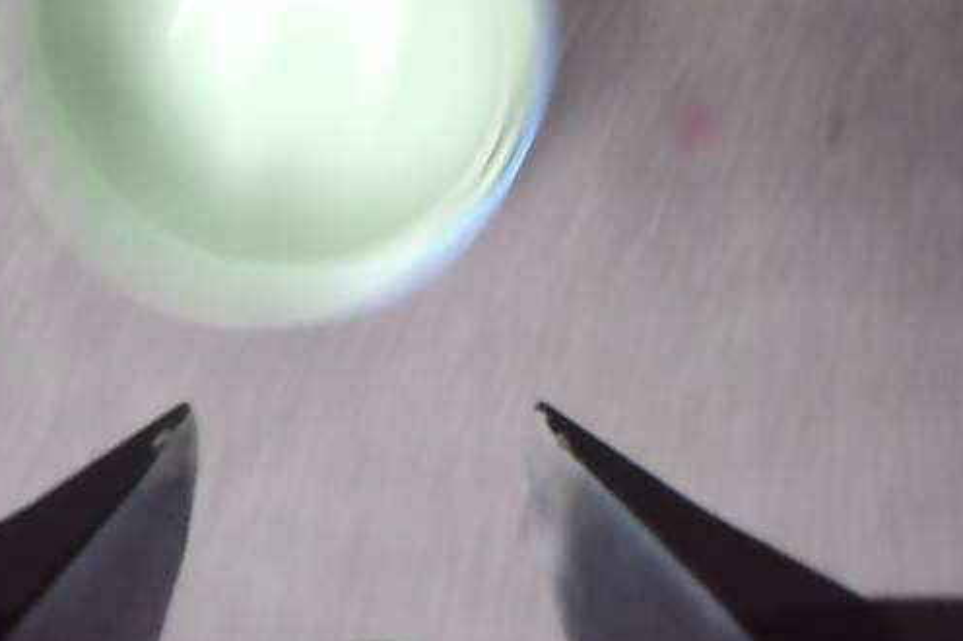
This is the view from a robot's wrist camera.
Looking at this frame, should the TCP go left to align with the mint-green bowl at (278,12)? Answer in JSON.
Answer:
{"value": true}
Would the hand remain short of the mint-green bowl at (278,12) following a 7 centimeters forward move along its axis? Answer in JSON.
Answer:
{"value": true}
